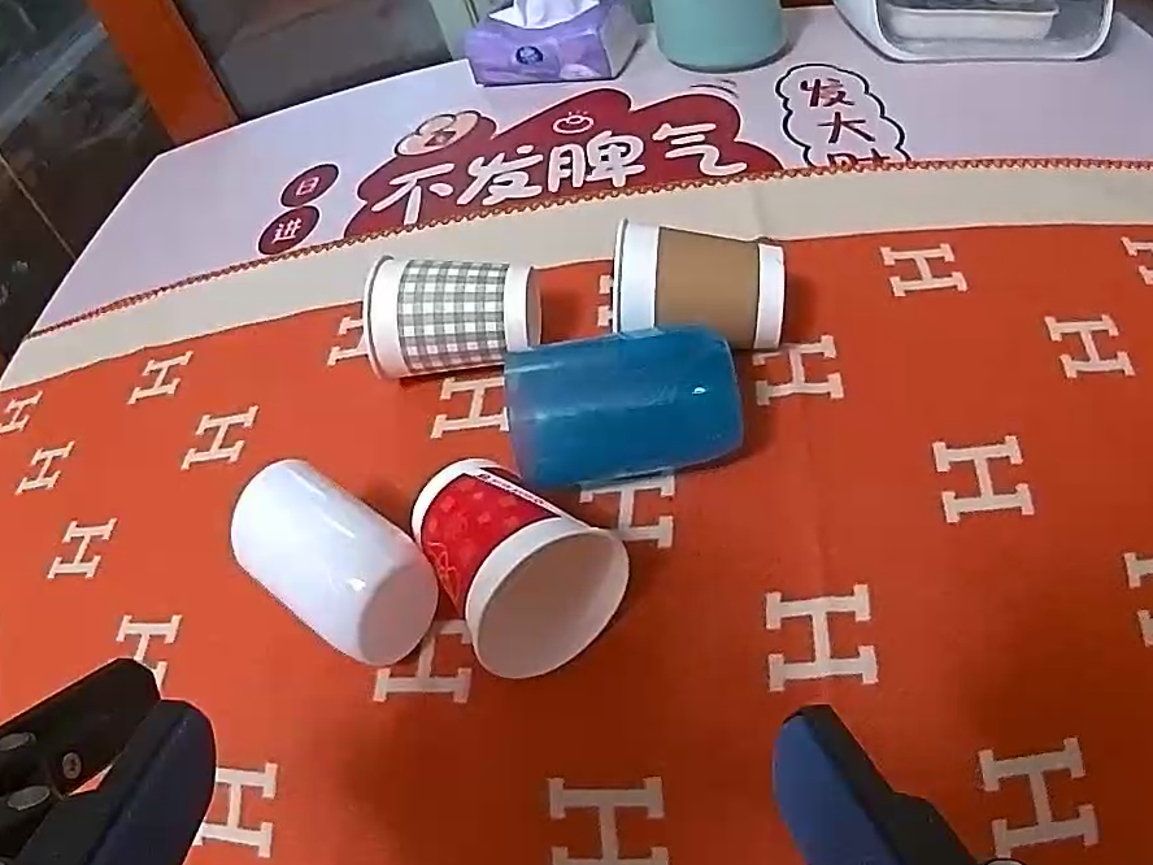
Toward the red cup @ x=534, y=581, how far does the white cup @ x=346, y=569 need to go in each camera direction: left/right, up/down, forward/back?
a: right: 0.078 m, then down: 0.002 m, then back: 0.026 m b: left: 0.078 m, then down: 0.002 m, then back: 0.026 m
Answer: a
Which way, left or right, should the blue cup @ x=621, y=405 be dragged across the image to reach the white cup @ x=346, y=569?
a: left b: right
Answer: a
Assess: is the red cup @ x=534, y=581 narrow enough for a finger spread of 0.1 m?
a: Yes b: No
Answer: a
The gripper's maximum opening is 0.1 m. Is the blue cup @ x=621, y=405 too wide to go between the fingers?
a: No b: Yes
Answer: a
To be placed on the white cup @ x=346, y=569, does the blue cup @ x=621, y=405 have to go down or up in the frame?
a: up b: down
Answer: b
